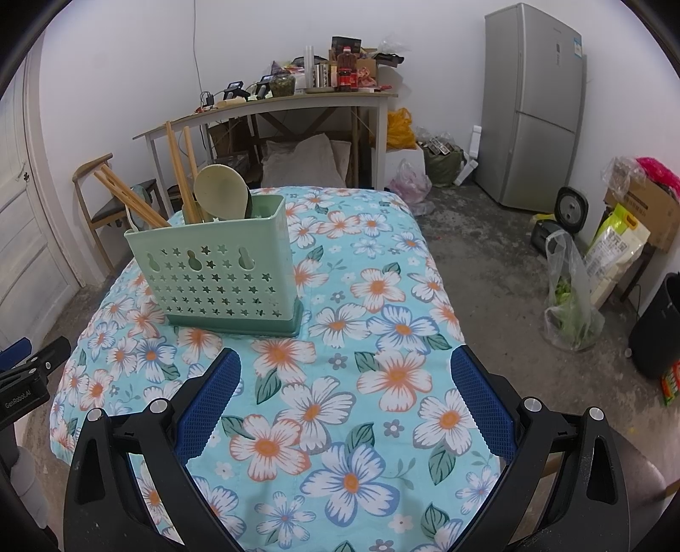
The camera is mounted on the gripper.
[request] What's the camera's distance to the point at (413, 143)?
A. 259.9 cm B. 105.8 cm C. 165.9 cm D. 67.6 cm
[reply] C.
[request] What's the camera's distance to the point at (269, 133)?
A. 88.1 cm B. 20.7 cm C. 42.7 cm D. 182.0 cm
[reply] D.
[request] What's the camera's distance to the point at (420, 180)?
A. 43.9 cm B. 81.4 cm C. 279.6 cm D. 150.9 cm
[reply] D.
[request] What's the camera's distance to the point at (412, 461)?
A. 17.0 cm B. 9.8 cm
[reply] A.
[request] What's the camera's distance to the point at (154, 266)?
A. 22.5 cm B. 15.6 cm
[reply] A.
[request] What's the camera's distance to the point at (344, 231)?
A. 40.4 cm B. 351.1 cm C. 83.1 cm D. 170.8 cm
[reply] A.
